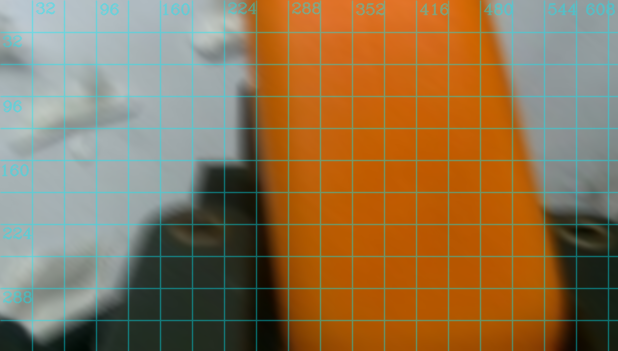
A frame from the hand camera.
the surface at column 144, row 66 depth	0.259 m
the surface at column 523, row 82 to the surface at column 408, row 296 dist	0.206 m
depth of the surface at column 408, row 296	0.068 m
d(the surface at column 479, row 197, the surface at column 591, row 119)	0.188 m
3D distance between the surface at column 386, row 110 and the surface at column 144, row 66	0.200 m
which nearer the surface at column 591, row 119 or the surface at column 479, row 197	The surface at column 479, row 197
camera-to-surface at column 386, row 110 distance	0.076 m
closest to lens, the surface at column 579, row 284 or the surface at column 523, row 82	The surface at column 579, row 284
